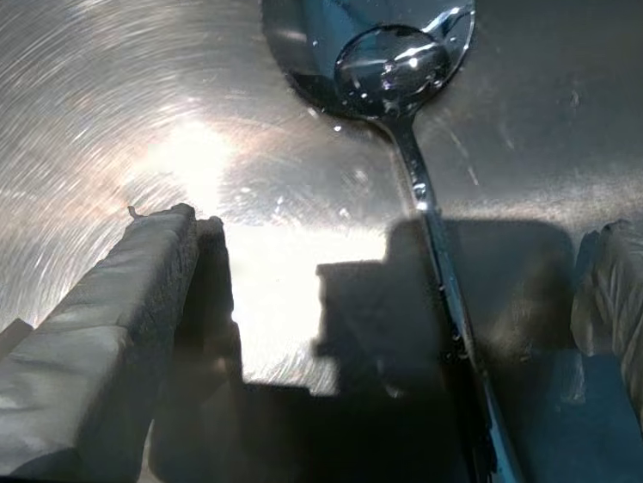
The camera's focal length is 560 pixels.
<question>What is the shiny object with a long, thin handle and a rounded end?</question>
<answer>A spoon</answer>
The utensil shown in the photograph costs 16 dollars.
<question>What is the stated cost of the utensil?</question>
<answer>The stated cost of the utensil is 16 dollars.</answer>
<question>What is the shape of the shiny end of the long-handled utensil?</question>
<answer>Rounded oval</answer>
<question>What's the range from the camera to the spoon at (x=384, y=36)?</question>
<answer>13.8 centimeters</answer>
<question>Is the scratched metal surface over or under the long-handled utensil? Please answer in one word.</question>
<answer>Under</answer>
